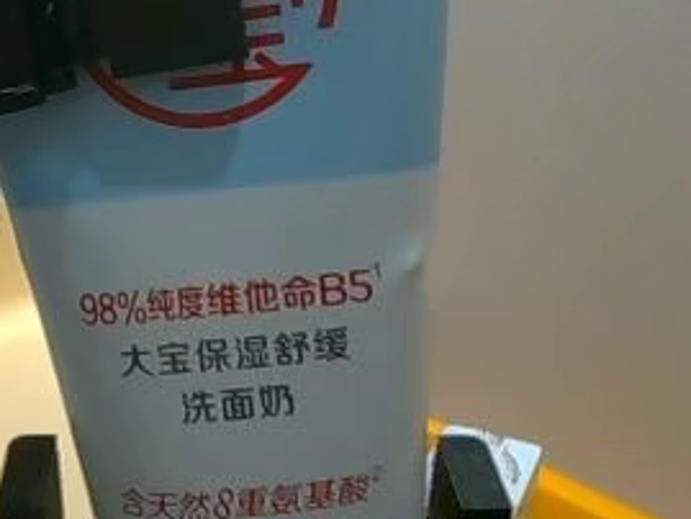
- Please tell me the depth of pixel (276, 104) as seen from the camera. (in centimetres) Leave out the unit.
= 12.7
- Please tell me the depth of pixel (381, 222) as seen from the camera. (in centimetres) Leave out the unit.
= 13.5
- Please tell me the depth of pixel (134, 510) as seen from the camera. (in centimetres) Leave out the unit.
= 15.2
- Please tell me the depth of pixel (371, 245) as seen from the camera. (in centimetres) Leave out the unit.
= 13.6
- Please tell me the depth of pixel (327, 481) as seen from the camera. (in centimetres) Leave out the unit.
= 15.3
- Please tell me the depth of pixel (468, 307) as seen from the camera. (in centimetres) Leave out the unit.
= 49.6
